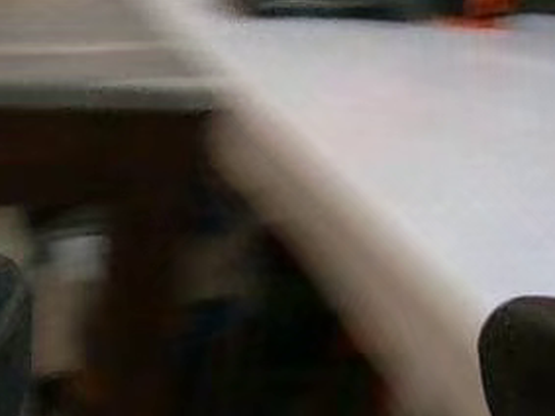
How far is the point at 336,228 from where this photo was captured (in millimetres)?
358

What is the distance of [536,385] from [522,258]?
0.836ft

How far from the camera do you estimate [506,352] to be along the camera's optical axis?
3.96 inches

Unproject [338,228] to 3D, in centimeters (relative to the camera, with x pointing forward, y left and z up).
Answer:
(35.7, -2.7, -0.9)

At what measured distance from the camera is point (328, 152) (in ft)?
1.41

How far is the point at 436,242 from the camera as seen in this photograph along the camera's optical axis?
1.116 feet

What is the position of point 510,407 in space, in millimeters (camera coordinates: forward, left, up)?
(99, -29, -25)

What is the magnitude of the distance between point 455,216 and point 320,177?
0.07m

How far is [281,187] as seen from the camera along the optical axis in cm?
40.9

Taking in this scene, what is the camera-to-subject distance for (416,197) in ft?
1.27

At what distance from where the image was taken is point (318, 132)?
45.5 centimetres

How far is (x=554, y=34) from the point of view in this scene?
0.88 m

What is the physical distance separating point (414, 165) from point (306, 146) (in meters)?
0.06

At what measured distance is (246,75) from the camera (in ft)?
1.79

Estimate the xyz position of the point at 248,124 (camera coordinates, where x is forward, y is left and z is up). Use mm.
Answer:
(468, 17, 48)

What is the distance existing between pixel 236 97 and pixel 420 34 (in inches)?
14.03
